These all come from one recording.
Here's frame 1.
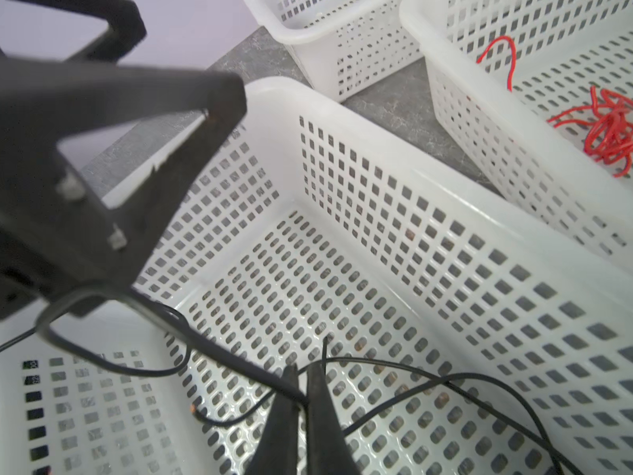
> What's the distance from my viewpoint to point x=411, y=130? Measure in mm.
Roughly 284 mm.
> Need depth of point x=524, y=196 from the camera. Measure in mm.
Roughly 200 mm.
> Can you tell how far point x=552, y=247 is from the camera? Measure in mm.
Roughly 114 mm.
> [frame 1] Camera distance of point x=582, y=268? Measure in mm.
Roughly 110 mm.
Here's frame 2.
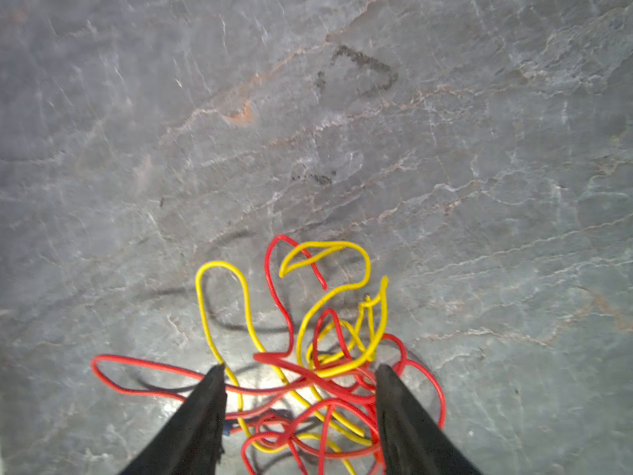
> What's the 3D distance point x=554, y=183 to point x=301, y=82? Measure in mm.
Roughly 158 mm.
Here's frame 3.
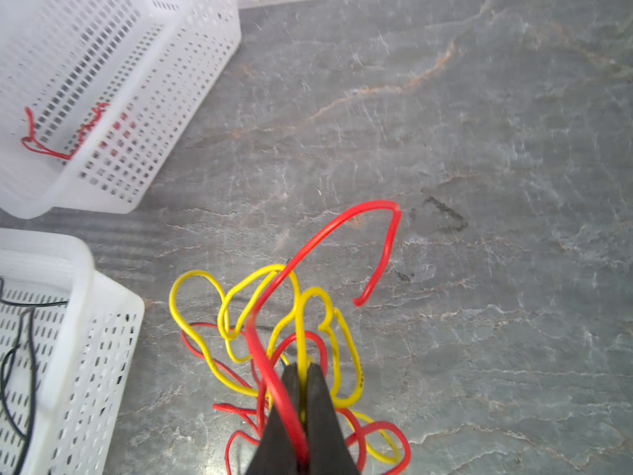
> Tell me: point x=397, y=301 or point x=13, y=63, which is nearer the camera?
Point x=397, y=301.
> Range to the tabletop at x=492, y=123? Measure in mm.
Roughly 271 mm.
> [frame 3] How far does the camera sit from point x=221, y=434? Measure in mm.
Roughly 234 mm.
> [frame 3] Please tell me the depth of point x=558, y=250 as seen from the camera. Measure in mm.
Roughly 233 mm.
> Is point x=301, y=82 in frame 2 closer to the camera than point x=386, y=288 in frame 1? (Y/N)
Y.
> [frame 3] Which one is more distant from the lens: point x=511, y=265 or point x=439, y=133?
Point x=439, y=133.
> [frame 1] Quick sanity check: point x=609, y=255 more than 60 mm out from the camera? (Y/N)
Y.
